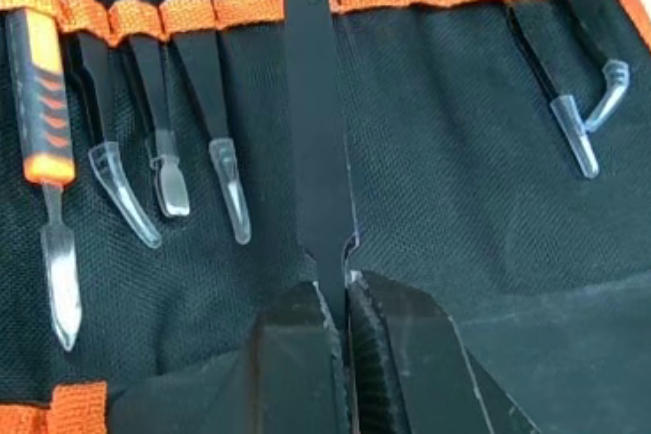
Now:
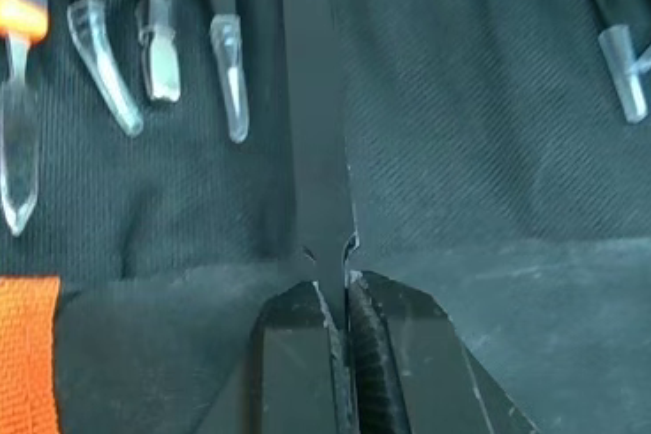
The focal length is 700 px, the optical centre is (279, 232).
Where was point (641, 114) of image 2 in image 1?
[595, 170]
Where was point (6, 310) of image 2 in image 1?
[65, 411]
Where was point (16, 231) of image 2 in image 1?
[67, 345]
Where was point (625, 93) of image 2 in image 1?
[579, 152]
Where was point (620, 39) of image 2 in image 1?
[568, 106]
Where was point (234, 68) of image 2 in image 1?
[233, 181]
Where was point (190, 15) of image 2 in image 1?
[191, 140]
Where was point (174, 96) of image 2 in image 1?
[185, 211]
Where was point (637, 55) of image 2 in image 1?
[585, 117]
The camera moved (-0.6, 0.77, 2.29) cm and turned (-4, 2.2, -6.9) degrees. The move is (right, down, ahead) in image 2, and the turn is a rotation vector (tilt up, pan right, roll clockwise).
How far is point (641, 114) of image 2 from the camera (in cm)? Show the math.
Same point in image 1: (595, 170)
Lens distortion: small
Without the rotation = (595, 170) rotated by (4, -2.2, 6.9) degrees = (573, 159)
Parallax in x = 573 - 641 = -68 px
Pixels from centre = 573 - 279 = 294 px
Depth = (focal length * move right - pixels from centre * move ahead) / parallax = (700 * (-0.6) - 294 * 2.29) / (-68) = (-420 - 673.26) / (-68) = -1093.26 / (-68) = 16.1 cm
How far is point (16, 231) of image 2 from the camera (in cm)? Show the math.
Same point in image 1: (67, 345)
Lens distortion: small
Without the rotation = (67, 345) rotated by (4, -2.2, 6.9) degrees = (30, 269)
Parallax in y = 269 - 231 = 38 px
Pixels from centre = 269 - 232 = 37 px
Depth = (focal length * move down - pixels from centre * move ahead) / parallax = (700 * 0.77 - 37 * 2.29) / 38 = (539 - 84.73) / 38 = 454.27 / 38 = 12.0 cm
